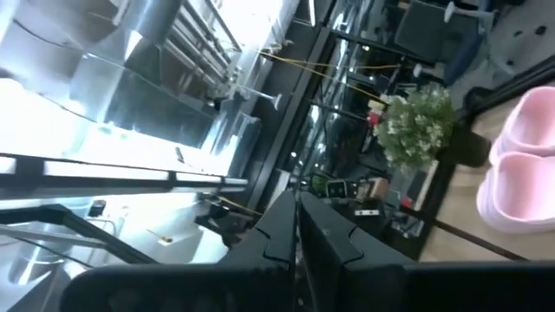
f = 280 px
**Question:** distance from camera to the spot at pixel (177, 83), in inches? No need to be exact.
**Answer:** 119 inches

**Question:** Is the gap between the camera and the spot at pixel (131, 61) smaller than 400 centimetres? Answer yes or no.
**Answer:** yes

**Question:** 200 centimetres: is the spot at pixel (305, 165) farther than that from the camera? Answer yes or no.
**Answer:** yes

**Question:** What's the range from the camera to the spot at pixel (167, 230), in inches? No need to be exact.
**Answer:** 137 inches

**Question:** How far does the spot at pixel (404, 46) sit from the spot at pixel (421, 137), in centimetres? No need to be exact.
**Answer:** 282 centimetres

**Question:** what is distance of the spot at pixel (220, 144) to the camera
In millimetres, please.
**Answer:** 4157 millimetres

